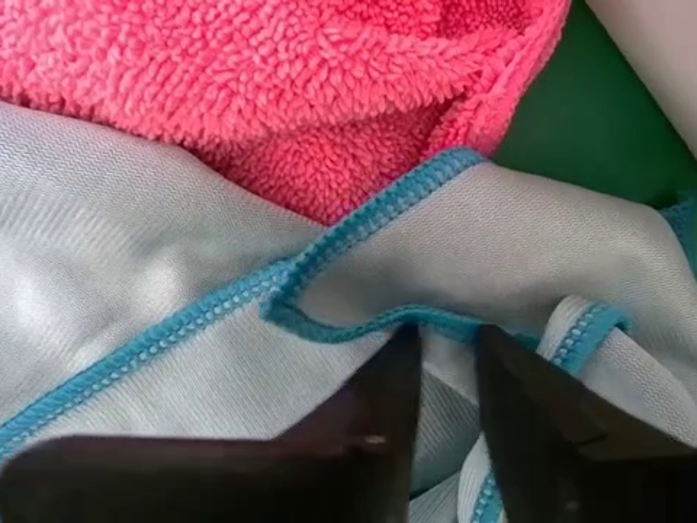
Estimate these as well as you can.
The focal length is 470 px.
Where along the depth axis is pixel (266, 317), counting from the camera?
104 mm

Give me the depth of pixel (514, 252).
96 mm

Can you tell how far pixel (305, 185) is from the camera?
110 mm

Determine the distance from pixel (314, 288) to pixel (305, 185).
25 mm

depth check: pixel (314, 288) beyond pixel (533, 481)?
yep

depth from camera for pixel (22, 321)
114 mm

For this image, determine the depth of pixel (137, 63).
88 mm

